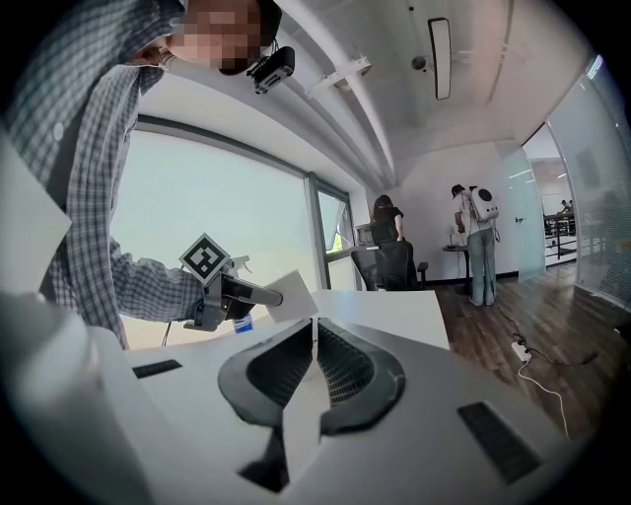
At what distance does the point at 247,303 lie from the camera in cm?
29.2

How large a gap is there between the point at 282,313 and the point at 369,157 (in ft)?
6.362

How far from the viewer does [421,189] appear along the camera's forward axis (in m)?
2.336

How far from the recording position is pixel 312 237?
4.772 feet

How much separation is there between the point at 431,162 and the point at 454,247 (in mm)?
1624

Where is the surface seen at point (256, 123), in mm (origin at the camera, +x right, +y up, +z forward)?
(-357, 754, 703)

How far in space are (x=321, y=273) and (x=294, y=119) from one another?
1.305m

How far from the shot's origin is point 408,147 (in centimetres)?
234.3

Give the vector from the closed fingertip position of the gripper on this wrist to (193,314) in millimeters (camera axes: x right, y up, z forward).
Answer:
(-218, -66, 110)

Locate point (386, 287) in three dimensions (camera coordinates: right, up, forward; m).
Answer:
(0.569, -0.307, 1.123)

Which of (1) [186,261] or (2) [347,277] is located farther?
(2) [347,277]

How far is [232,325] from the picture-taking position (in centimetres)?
76.2

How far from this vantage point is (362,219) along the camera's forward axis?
2.073m

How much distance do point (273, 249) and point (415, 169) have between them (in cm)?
298.3

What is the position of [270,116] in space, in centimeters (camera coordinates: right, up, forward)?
(-26.6, 77.1, 67.8)

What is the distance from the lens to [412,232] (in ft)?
8.227

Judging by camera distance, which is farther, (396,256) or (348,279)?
(348,279)

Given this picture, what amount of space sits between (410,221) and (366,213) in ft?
3.803

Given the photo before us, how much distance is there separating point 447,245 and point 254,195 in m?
2.961

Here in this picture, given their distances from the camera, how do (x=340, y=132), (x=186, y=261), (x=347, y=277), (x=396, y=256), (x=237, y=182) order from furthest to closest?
1. (x=347, y=277)
2. (x=340, y=132)
3. (x=396, y=256)
4. (x=237, y=182)
5. (x=186, y=261)

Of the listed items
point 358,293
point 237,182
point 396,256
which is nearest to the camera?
point 358,293

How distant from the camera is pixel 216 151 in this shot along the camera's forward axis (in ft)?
2.552

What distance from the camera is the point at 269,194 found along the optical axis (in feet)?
3.679

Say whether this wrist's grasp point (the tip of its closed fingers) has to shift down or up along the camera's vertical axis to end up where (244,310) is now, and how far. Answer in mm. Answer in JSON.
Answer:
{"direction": "down", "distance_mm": 77}

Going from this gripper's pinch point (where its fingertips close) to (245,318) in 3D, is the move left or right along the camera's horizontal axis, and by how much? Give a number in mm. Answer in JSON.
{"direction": "left", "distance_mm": 194}

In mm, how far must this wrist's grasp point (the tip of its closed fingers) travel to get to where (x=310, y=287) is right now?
1305
